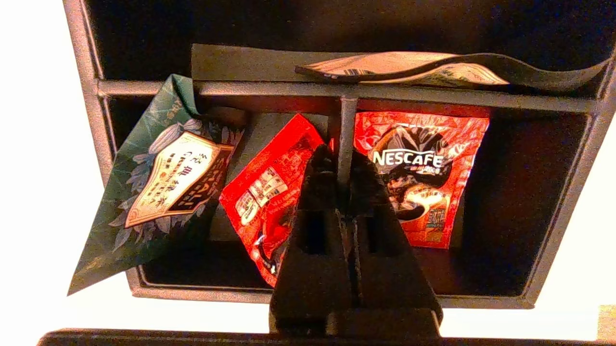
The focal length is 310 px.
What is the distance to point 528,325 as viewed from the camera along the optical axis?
11.43 inches

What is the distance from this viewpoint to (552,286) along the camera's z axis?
0.884ft

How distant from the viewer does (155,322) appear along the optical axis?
0.286m

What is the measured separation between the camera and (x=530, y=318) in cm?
28.7

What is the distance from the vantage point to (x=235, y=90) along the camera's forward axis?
136 mm

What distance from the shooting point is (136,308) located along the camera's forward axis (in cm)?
28.3
